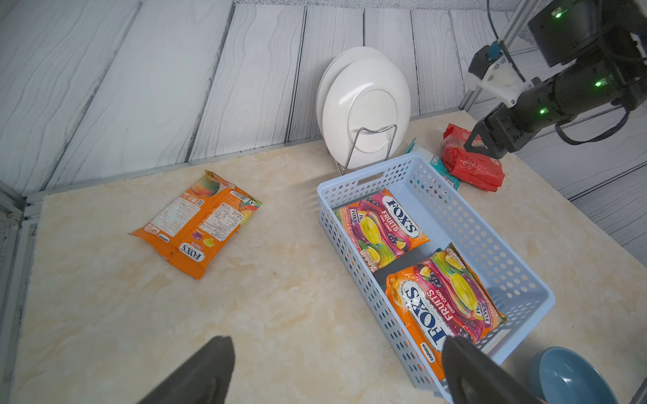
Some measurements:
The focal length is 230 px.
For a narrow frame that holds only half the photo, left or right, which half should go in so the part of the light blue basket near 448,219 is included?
right
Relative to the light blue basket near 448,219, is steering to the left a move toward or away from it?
away from
